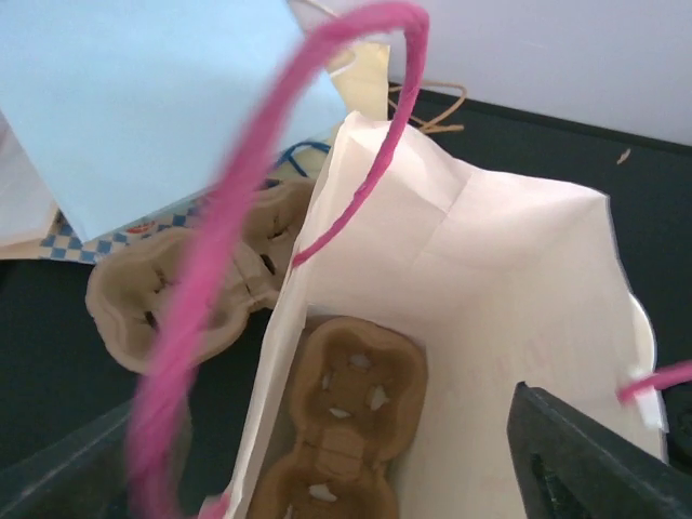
the surface at [574, 394] camera depth	16.6 centimetres.
the light blue bag seen at [141, 97] depth (from camera)	36.5 centimetres.
depth of the cardboard cup carrier seen at [346, 406]	37.3 centimetres.
camera range to the surface at [639, 21]	46.7 centimetres.
distance between the surface at [574, 394] and the cardboard cup carrier seen at [346, 406]	23.8 centimetres.
